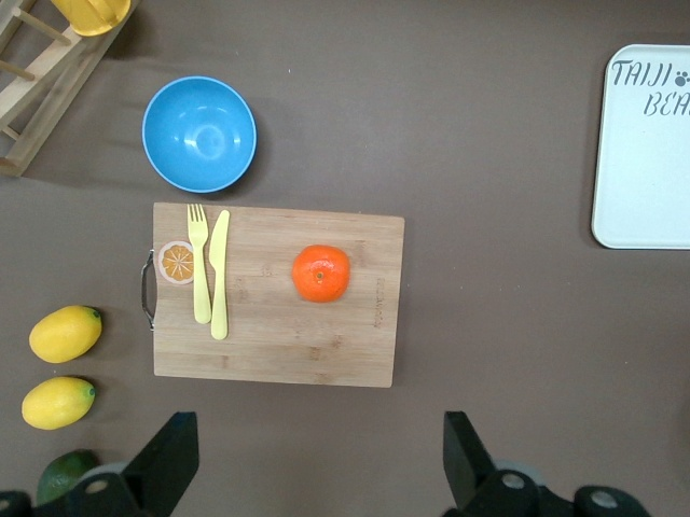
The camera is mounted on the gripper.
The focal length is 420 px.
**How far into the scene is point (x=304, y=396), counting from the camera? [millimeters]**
I'd say 593 mm.

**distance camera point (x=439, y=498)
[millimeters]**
It's 619 mm away.

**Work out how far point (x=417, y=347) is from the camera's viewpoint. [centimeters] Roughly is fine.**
Estimated at 59 cm.

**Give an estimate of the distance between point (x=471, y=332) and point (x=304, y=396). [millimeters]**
254 mm or so.

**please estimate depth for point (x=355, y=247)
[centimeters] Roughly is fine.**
Approximately 56 cm.

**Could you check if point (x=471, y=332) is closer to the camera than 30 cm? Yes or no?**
no

